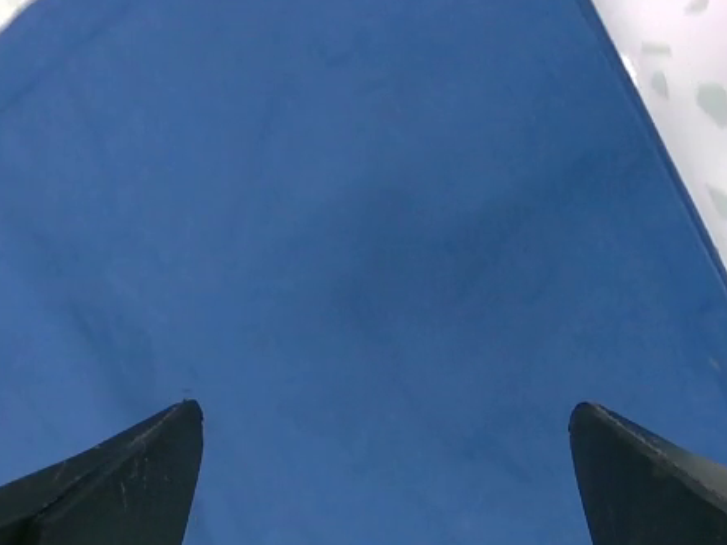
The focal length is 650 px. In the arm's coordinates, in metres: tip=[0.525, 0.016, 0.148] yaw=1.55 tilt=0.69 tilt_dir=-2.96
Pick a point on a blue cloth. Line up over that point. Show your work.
Blue cloth: at (339, 192)
Where the gripper would land: (438, 326)
Offset right in the picture ≈ -0.040 m
Offset up in the picture ≈ 0.054 m
Picture right, in the arm's axes = (cos(yaw), sin(yaw)) = (cos(1.55), sin(1.55)) = (0.021, 1.000)
Picture up, in the arm's axes = (-sin(yaw), cos(yaw)) = (-1.000, 0.021)
Move = offset right × picture right + offset up × picture up = -0.040 × (0.021, 1.000) + 0.054 × (-1.000, 0.021) = (-0.055, -0.039) m
Target = tip + move = (0.525, 0.016) + (-0.055, -0.039) = (0.470, -0.023) m
Length of the move = √((-0.055)² + (-0.039)²) = 0.067 m
Lined up already (within 0.02 m)? 0.067 ≥ 0.02, so no
